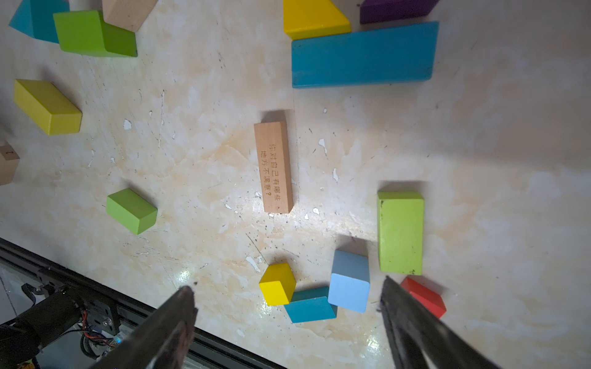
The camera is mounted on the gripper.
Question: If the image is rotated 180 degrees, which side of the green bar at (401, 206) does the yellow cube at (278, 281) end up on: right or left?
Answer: right

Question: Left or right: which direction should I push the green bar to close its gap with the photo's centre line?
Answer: left

